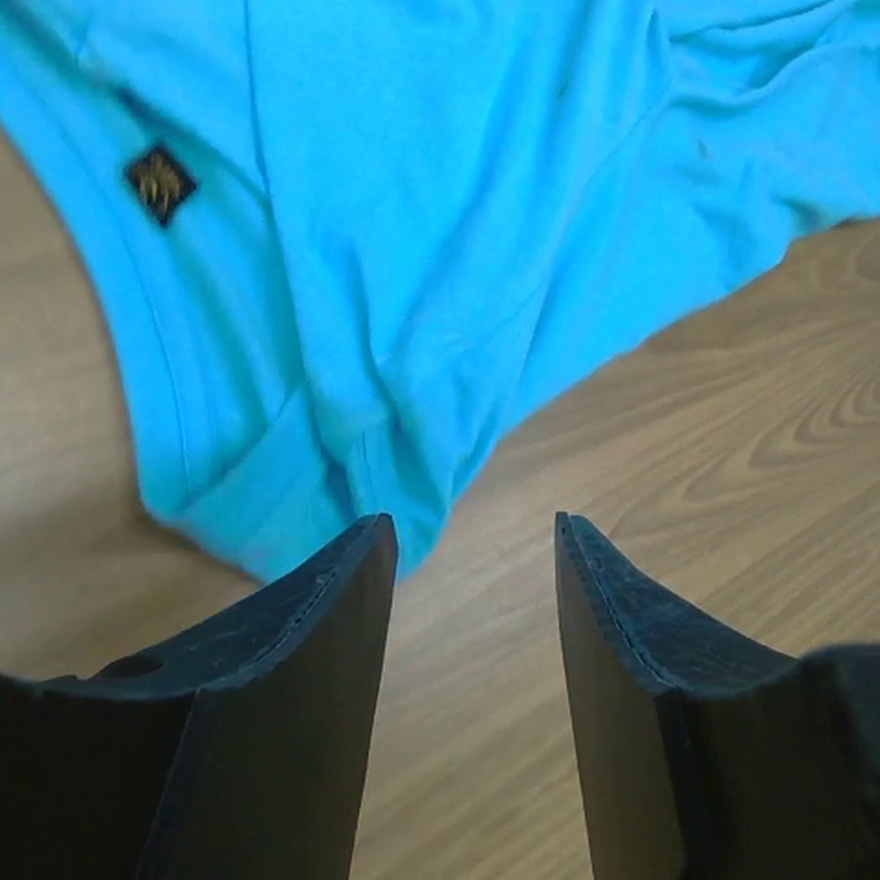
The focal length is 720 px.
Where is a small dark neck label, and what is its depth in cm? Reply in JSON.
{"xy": [160, 182], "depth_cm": 19.9}
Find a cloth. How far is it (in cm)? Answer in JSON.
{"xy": [420, 209], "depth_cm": 23.5}
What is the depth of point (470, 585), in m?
0.251
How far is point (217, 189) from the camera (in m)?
0.208
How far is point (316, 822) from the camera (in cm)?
8.5
